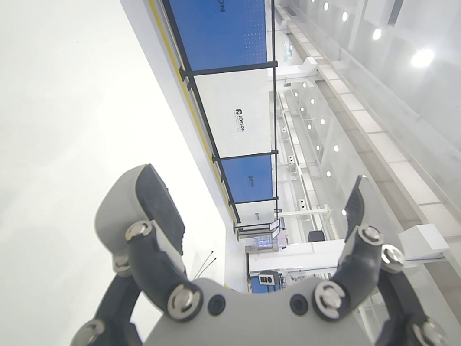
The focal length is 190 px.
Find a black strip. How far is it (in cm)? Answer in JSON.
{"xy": [267, 64], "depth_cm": 182.8}
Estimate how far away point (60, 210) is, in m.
0.20
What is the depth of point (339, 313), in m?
0.06
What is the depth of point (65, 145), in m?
0.20
